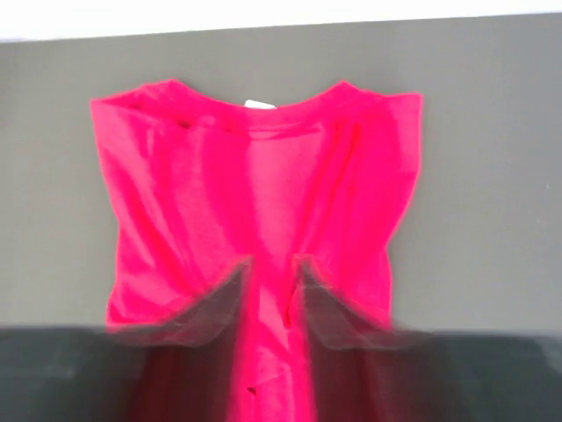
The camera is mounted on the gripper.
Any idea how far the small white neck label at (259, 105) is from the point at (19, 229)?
230 millimetres

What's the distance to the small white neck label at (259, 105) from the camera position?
285 millimetres

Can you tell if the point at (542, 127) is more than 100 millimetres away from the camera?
Yes

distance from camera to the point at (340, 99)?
275 millimetres

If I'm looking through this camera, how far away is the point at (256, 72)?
291 millimetres

